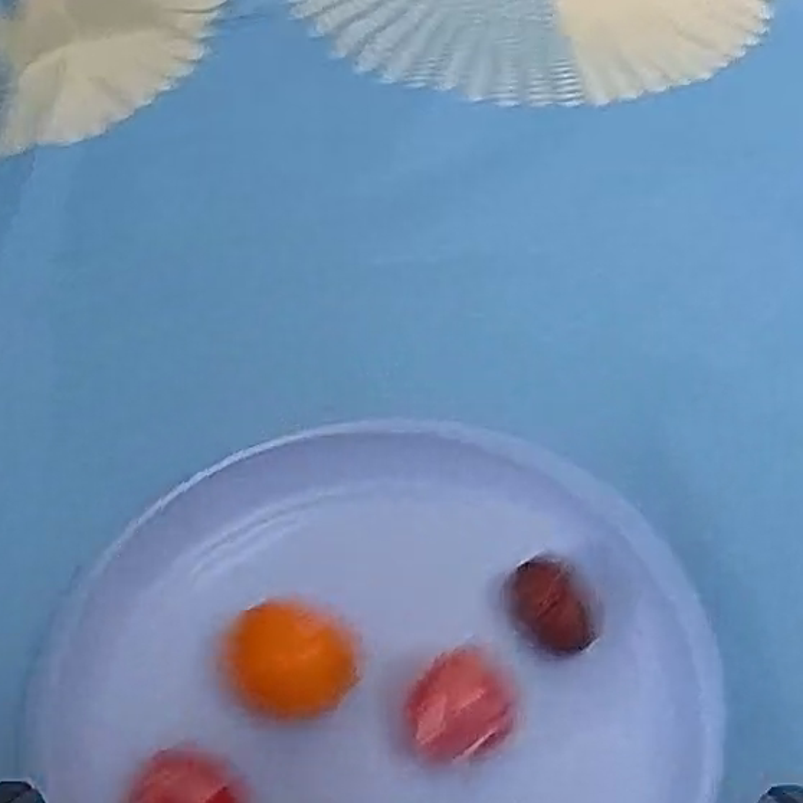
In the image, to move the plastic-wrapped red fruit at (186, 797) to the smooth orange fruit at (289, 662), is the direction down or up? up
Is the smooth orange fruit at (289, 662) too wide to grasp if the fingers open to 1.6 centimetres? Yes.
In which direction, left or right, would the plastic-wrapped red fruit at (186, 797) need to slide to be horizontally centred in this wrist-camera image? right
